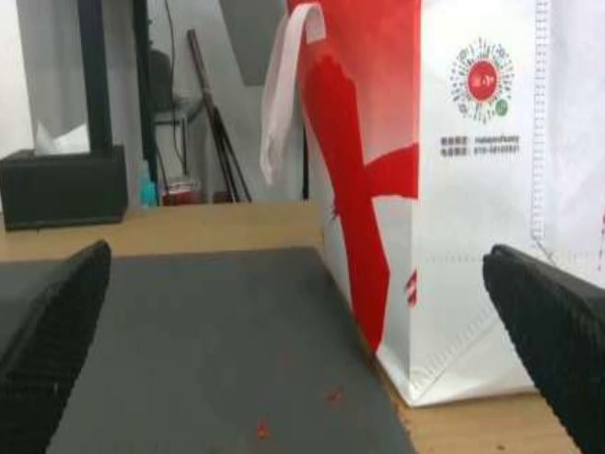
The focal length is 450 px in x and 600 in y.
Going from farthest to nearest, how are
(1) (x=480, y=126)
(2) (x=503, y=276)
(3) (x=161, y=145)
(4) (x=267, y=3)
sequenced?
1. (3) (x=161, y=145)
2. (4) (x=267, y=3)
3. (1) (x=480, y=126)
4. (2) (x=503, y=276)

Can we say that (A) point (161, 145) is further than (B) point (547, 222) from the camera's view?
Yes

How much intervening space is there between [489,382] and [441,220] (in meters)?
0.110

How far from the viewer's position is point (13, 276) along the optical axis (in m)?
0.569

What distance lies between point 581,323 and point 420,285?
0.858 ft

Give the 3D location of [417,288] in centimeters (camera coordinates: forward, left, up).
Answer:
(35.3, -8.8, -3.7)

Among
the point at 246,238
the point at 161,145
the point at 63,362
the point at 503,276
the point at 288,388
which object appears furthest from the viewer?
the point at 161,145

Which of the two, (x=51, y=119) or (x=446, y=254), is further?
(x=51, y=119)

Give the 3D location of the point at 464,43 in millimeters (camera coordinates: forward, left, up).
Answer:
(329, -112, 95)

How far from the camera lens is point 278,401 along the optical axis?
0.371 metres

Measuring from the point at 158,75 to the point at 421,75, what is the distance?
1.775 metres

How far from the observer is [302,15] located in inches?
14.54

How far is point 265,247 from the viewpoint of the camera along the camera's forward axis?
0.705 m

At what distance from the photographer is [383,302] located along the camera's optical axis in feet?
1.242

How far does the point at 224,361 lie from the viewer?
0.417m

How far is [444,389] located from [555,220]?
126 mm

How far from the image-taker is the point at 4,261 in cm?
61.5

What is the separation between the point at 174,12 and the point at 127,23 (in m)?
1.534

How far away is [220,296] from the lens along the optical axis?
54.4 cm

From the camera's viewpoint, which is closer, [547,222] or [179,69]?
[547,222]

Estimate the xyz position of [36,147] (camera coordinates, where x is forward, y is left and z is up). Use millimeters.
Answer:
(847, 530, 118)

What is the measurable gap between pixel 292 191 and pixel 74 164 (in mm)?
2290

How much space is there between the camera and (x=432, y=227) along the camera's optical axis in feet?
1.131
